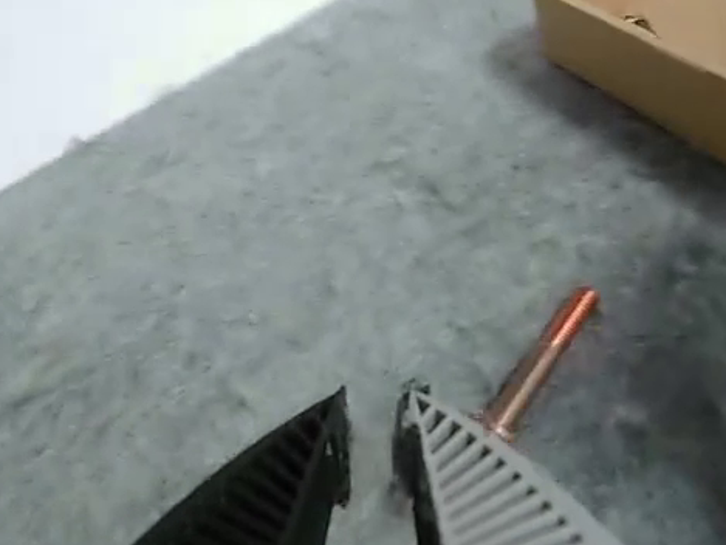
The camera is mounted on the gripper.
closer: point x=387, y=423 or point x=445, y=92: Point x=387, y=423
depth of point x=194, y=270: 32.3 cm
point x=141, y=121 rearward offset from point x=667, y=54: 16.7 cm
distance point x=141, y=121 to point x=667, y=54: 29.4 cm
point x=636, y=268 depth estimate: 25.0 cm
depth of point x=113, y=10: 39.4 cm
